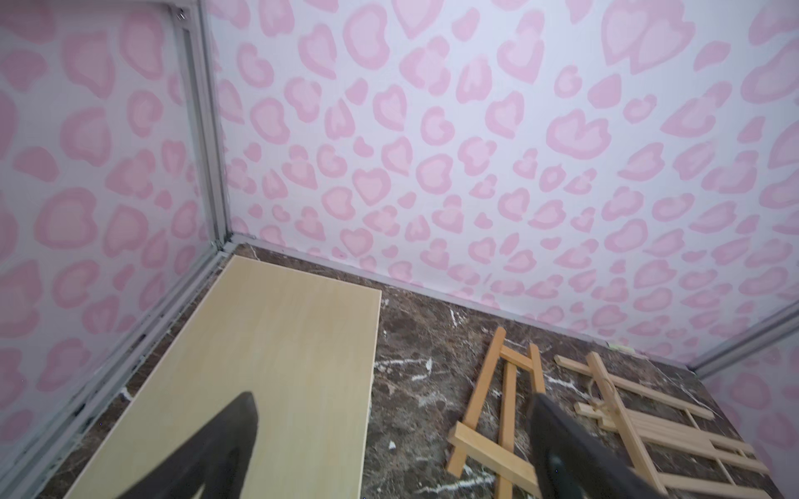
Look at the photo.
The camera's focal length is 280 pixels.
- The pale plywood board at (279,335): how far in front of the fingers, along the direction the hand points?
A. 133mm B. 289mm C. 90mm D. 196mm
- B.
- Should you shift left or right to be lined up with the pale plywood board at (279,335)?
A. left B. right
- A.
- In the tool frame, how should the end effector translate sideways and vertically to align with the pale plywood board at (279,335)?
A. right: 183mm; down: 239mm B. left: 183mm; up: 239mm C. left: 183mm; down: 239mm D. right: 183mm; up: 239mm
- C.
